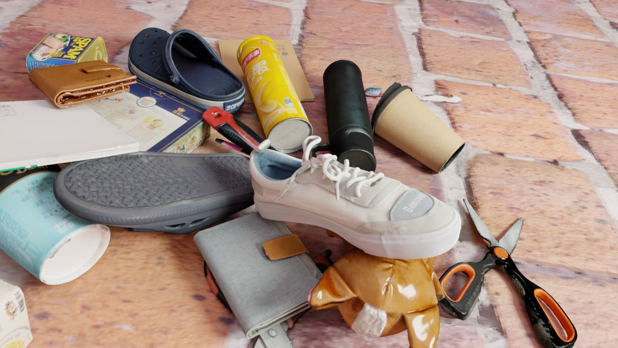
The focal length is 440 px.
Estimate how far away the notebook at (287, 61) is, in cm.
81.9
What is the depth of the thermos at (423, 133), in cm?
68.2
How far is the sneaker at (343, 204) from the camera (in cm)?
44.4
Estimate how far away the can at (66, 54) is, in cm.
71.3
